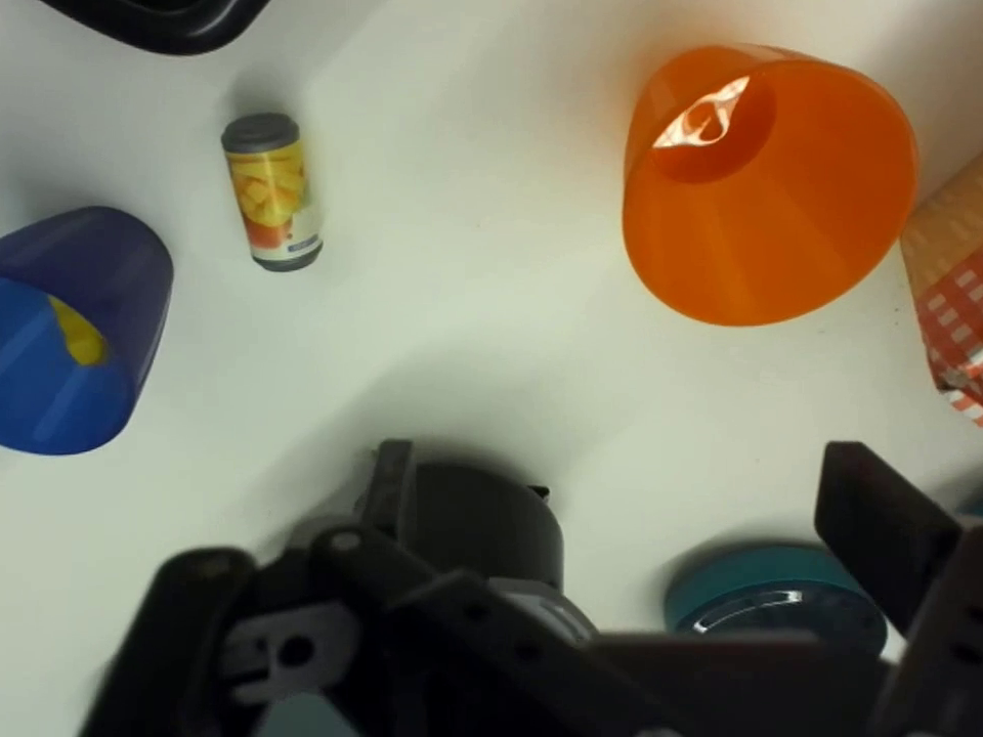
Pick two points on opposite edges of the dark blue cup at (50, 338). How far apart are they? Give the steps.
Actual size ≈ 7.8 cm
Endpoints: (0, 239), (103, 444)
Size in pixels = √((103 - 0)² + (444 - 239)²) = 229 px
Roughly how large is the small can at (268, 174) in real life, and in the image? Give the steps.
Actual size ≈ 5.6 cm
Endpoints: (255, 115), (290, 271)
Size in pixels = √((290 - 255)² + (271 - 115)²) = 160 px
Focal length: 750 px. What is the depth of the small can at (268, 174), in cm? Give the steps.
Depth = focal length · actual size / size in pixels = 750 · 5.6 / 160 = 26.2 cm
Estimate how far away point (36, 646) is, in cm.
48.8
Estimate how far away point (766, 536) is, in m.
0.404
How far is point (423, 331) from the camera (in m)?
0.331
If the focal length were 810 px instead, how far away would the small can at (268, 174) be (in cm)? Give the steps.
Depth = focal length · actual size / size in pixels = 810 · 5.6 / 160 = 28.4 cm
